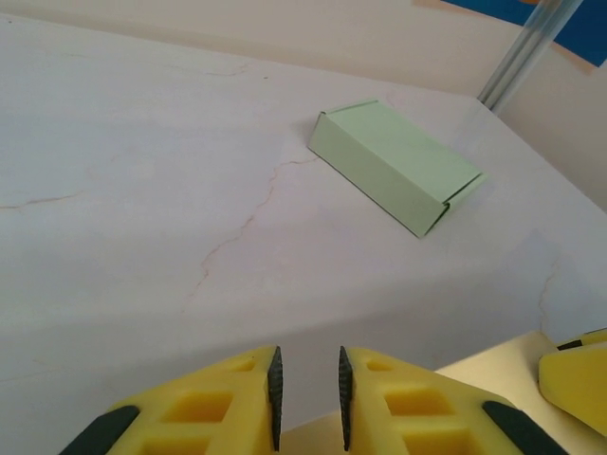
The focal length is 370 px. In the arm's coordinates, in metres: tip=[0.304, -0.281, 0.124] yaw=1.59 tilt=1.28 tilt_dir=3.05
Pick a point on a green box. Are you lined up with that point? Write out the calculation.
Green box: at (413, 175)
Going straight down, the gripper lands: below the picture
Error right in the picture ~ 0.124 m
Error up in the picture ~ 0.228 m
Picture right, in the arm's axes = (cos(yaw), sin(yaw)) = (cos(1.59), sin(1.59)) = (-0.019, 1.000)
Picture up, in the arm's axes = (-sin(yaw), cos(yaw)) = (-1.000, -0.019)
Move = error right * picture right + error up * picture up = 0.124 * (-0.019, 1.000) + 0.228 * (-1.000, -0.019) = (-0.230, 0.120) m
New position = tip + move = (0.304, -0.281) + (-0.230, 0.120) = (0.074, -0.161) m
Distance to move = sqrt((-0.230)**2 + 0.120**2) = 0.259 m
Lined up (within 0.02 m)? 0.259 >= 0.02, so no
